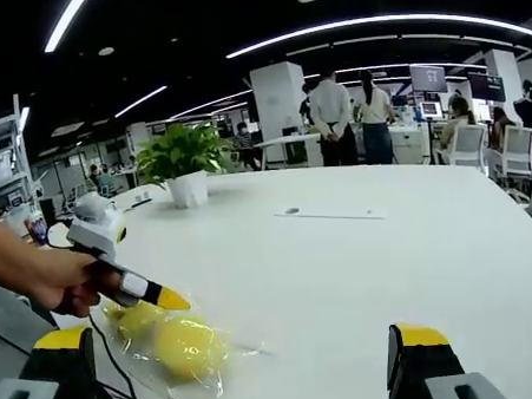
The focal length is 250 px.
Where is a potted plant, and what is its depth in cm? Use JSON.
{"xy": [177, 157], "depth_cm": 81.7}
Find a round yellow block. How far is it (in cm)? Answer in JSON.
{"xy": [190, 348], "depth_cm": 24.5}
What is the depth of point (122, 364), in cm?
27.5
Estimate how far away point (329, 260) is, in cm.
41.8
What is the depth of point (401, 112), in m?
4.507
